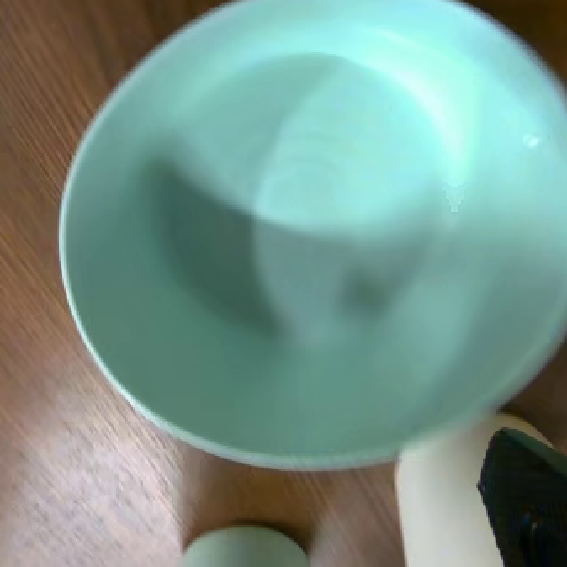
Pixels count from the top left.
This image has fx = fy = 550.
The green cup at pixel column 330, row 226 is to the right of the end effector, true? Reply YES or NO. YES
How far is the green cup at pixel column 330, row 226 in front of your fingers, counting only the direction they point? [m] 0.09 m more.
